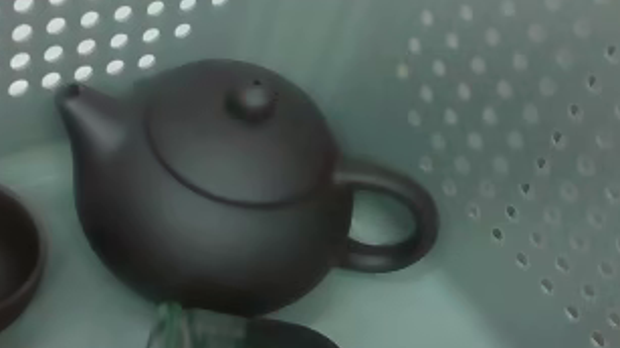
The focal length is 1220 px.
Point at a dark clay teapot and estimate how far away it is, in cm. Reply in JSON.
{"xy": [215, 207], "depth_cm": 33.2}
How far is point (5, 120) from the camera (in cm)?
36.2
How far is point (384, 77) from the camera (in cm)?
37.7
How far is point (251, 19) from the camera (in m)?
0.38
